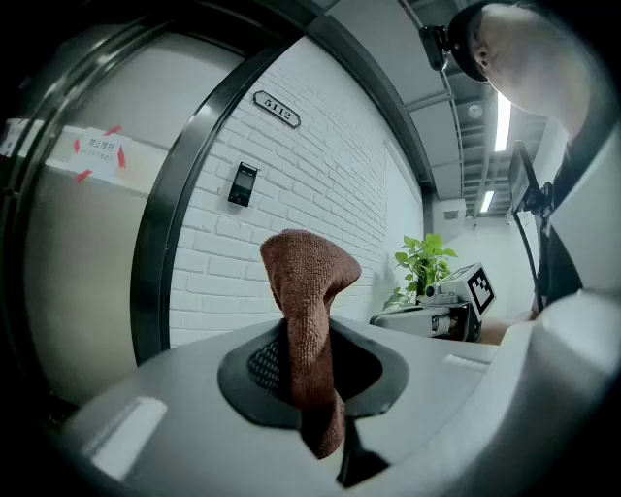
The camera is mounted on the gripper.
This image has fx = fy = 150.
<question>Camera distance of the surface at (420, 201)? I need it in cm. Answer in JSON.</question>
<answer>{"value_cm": 247.1}</answer>
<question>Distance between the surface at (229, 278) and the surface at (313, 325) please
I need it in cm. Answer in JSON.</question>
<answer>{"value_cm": 47.1}</answer>
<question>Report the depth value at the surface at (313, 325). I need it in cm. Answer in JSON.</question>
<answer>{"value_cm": 7.2}</answer>
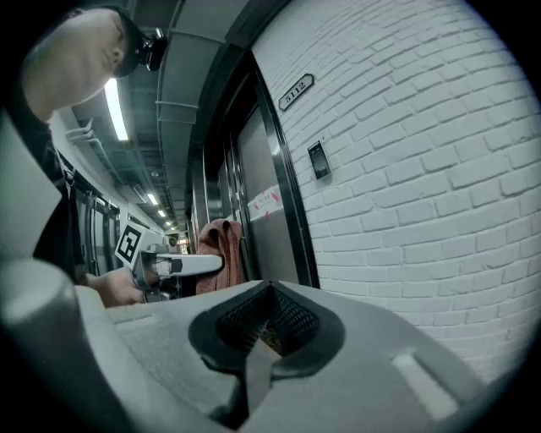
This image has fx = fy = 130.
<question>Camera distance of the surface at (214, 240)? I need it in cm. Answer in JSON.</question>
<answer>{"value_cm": 18.1}</answer>
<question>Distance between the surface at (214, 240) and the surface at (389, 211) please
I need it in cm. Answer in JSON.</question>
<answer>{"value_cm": 48.7}</answer>
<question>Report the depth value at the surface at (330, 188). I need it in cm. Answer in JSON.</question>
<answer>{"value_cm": 48.3}</answer>
